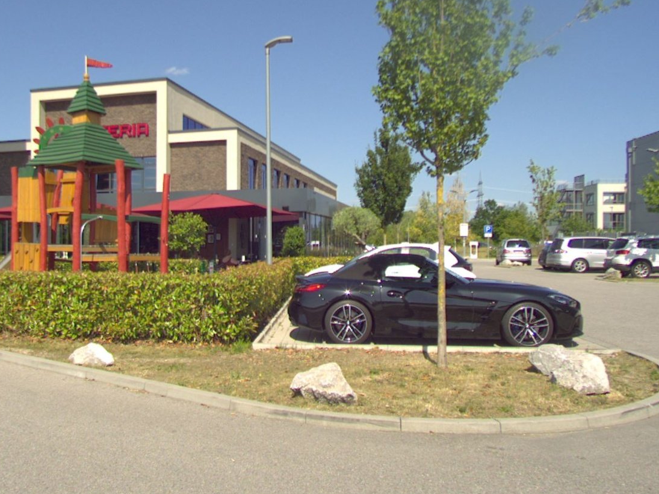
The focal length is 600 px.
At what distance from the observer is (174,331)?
8.71 m

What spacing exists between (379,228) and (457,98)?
521 inches

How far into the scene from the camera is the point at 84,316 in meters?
8.95

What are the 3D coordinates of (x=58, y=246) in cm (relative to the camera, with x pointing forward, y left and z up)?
(1371, 652, 1)

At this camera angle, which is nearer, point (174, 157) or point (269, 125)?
point (269, 125)

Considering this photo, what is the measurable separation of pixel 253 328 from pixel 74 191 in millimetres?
5418

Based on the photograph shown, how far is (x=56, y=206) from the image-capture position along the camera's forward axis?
1413cm

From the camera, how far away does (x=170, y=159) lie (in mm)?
28884

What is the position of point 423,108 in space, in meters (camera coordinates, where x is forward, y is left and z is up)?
(7.49, -1.12, 1.63)

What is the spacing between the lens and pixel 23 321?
8726mm

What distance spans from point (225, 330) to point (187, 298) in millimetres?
714

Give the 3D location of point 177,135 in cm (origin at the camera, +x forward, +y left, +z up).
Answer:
(2857, 743, 529)

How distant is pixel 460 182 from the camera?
77.0 m

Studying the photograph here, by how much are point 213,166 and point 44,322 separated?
2053 centimetres

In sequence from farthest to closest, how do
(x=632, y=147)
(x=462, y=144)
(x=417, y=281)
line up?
(x=632, y=147), (x=417, y=281), (x=462, y=144)

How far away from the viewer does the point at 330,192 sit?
53418 millimetres

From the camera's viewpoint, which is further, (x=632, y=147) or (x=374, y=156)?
(x=632, y=147)

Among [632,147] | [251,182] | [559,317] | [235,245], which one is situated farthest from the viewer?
[632,147]

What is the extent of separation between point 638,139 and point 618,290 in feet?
58.0

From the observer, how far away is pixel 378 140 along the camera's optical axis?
24308 millimetres

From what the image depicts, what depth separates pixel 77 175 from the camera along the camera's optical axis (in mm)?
11745

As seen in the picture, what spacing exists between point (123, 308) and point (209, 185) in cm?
2041

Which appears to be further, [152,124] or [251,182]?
[251,182]
